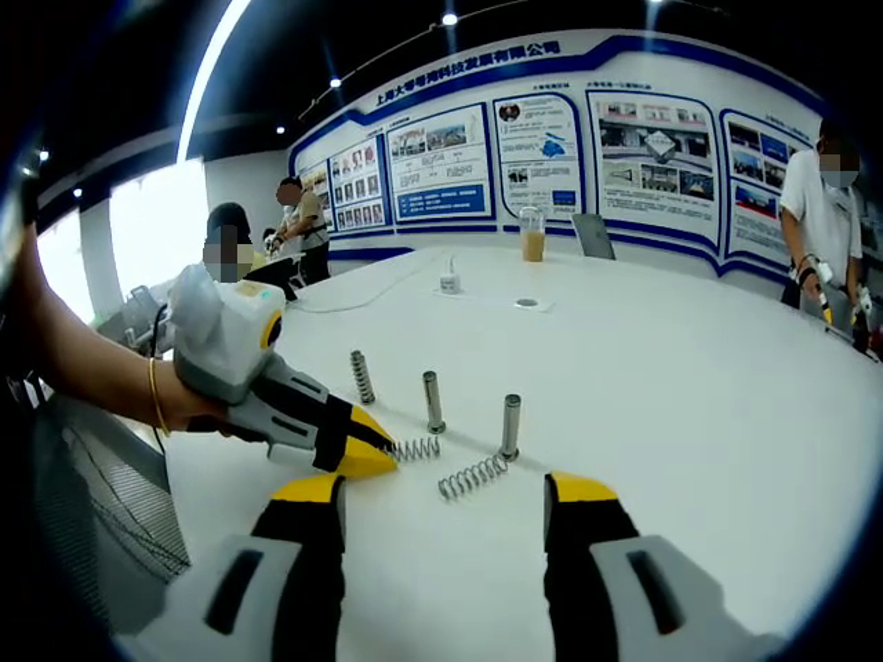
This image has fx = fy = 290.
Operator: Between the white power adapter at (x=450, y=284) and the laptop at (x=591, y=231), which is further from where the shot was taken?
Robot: The laptop
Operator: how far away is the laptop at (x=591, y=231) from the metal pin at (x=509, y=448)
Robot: 1188 mm
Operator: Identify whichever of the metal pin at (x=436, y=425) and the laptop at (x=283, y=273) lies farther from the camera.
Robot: The laptop
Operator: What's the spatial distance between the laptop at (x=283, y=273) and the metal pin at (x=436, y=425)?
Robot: 651 mm
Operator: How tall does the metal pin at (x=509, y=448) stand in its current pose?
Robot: 57 mm
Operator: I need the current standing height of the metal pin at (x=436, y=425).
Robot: 55 mm
